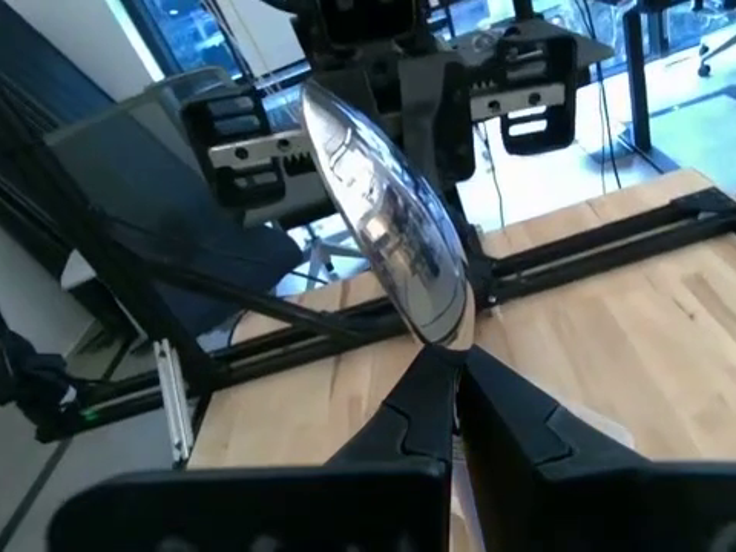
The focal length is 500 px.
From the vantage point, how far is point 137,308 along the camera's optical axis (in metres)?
0.644

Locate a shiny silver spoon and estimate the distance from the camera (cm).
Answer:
[384,223], 8.9 cm

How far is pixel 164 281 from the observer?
2.035 ft

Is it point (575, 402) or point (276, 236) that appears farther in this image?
point (276, 236)

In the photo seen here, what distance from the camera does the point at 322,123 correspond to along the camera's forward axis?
9.3cm

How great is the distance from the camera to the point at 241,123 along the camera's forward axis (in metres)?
0.243

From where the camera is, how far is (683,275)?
55.3cm

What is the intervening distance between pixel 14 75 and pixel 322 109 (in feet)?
10.091

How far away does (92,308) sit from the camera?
3.030 m

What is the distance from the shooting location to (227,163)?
0.245 meters

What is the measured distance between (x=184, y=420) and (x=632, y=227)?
0.643 metres

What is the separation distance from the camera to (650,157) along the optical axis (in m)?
2.391

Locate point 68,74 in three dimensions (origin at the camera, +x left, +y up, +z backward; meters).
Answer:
(1.621, 1.098, -2.849)

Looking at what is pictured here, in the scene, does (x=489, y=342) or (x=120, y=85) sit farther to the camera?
(x=120, y=85)

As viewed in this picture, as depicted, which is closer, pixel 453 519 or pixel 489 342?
pixel 453 519

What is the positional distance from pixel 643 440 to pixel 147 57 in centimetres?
350.3

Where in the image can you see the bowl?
[440,328]

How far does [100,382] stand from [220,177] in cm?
69.3

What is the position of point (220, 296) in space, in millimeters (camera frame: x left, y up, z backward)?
(181, -25, -633)
